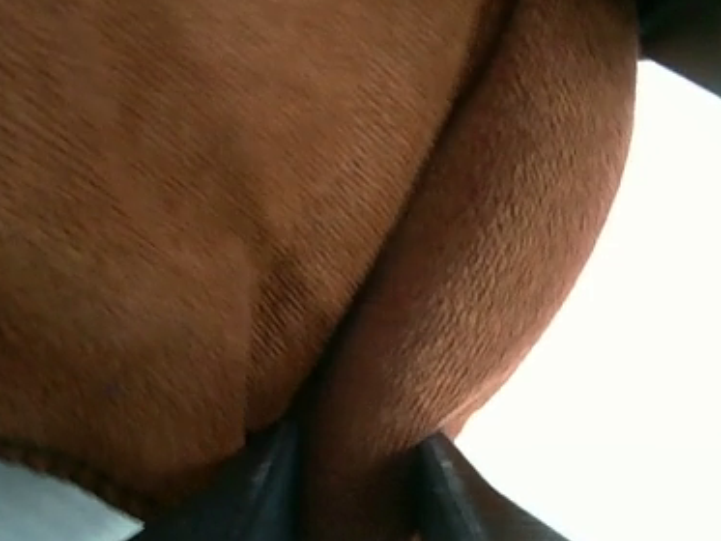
Point column 590, row 4 sits 13 centimeters from the camera.
In camera coordinates, point column 2, row 199 has a depth of 9 centimeters.
The 3D distance between point column 401, row 47 and point column 580, row 47 comes to 3 centimeters.
In the real scene, point column 590, row 4 and point column 2, row 199 are separated by 10 centimeters, point to point.
In this image, the depth of point column 710, row 78 is roughly 12 centimeters.
The camera's distance to point column 300, row 298 comes out to 13 centimeters.
In camera coordinates, point column 580, row 47 has a depth of 13 centimeters.
The camera sees point column 401, row 47 at a depth of 13 centimeters.
